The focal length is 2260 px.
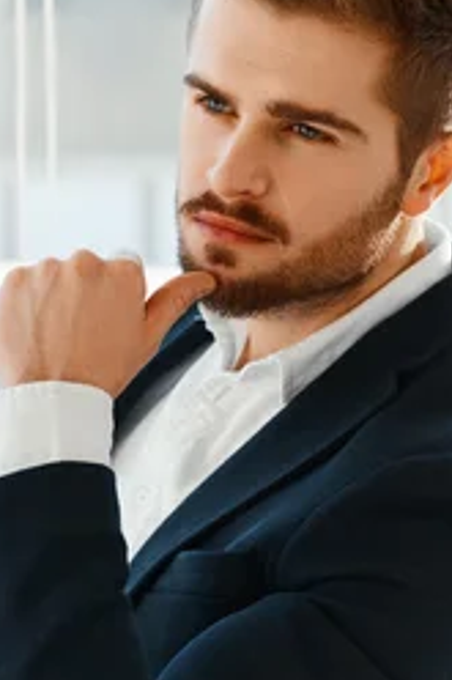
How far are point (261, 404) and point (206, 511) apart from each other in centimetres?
18

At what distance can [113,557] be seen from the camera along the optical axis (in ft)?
4.50

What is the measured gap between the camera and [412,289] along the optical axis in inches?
64.4

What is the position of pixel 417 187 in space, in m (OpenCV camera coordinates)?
(0.14, -0.11, 1.66)

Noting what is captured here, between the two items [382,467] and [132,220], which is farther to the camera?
[132,220]

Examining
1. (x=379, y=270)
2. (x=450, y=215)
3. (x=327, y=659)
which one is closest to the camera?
(x=327, y=659)

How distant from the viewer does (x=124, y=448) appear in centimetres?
190

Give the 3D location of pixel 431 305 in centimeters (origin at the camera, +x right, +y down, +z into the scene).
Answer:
(14, -2, 158)

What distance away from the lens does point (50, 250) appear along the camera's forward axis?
3395 millimetres

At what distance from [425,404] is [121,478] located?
16.3 inches

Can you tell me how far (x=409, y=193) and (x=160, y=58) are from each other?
183 cm

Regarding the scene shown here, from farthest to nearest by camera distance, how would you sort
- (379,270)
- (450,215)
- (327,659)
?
(450,215) > (379,270) > (327,659)

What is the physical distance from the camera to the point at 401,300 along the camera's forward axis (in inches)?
64.4

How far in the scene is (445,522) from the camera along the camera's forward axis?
1.42 metres

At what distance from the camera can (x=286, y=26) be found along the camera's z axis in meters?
1.57

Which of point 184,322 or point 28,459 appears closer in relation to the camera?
point 28,459

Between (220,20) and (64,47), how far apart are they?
1.79 m

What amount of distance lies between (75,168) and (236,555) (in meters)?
1.97

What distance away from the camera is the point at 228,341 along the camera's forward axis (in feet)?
5.82

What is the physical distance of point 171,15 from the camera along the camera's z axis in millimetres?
3426

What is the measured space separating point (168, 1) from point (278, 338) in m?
1.78

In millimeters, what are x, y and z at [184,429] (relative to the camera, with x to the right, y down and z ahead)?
(-32, 69, 1754)

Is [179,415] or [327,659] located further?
[179,415]
